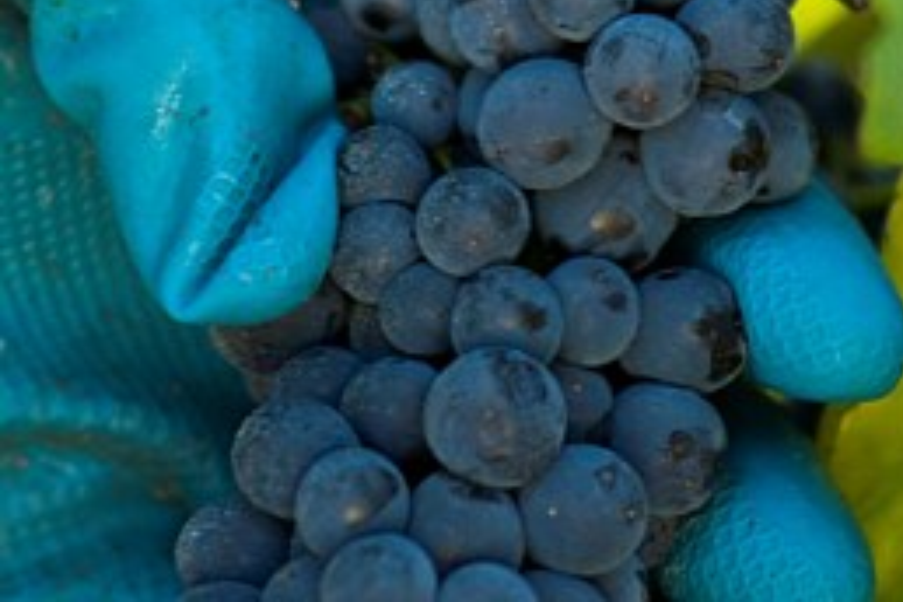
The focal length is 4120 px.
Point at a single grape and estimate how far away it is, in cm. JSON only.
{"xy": [495, 418], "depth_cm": 41.0}
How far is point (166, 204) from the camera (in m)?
0.432
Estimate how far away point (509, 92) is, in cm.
42.6
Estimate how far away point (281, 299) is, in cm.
42.4
